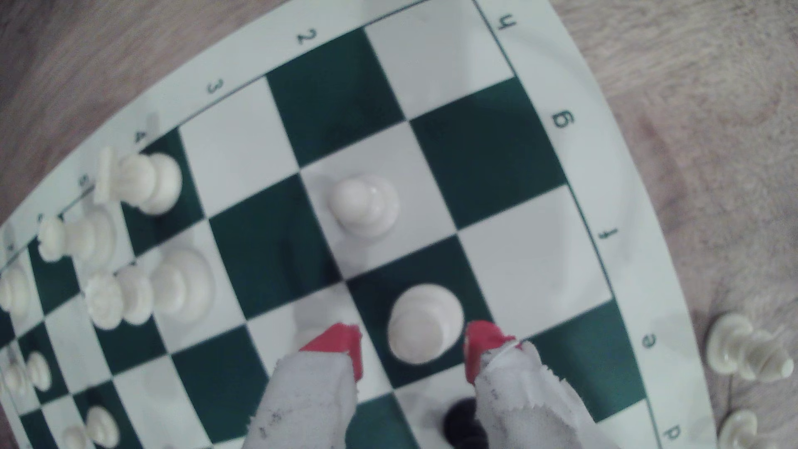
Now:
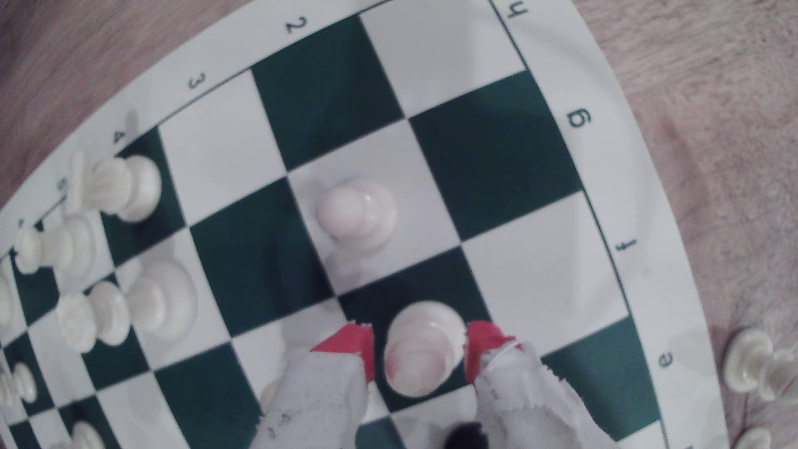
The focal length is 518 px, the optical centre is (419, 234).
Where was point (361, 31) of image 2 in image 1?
[366, 43]
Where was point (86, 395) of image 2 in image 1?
[102, 380]
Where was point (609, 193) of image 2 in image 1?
[591, 187]
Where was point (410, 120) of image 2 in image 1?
[411, 122]
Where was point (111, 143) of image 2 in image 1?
[133, 142]
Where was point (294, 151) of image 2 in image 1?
[305, 150]
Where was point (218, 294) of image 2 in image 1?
[235, 280]
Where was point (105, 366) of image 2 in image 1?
[122, 351]
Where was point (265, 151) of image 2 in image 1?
[279, 150]
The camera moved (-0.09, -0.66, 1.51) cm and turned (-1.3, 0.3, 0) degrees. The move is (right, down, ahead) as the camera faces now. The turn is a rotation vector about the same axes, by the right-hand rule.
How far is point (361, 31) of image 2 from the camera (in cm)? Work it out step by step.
In image 1: (366, 43)
Lens distortion: too large to triangulate
Estimated depth ~ 14.1 cm
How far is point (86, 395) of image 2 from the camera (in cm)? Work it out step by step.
In image 1: (102, 380)
Lens distortion: too large to triangulate
Estimated depth ~ 15.2 cm
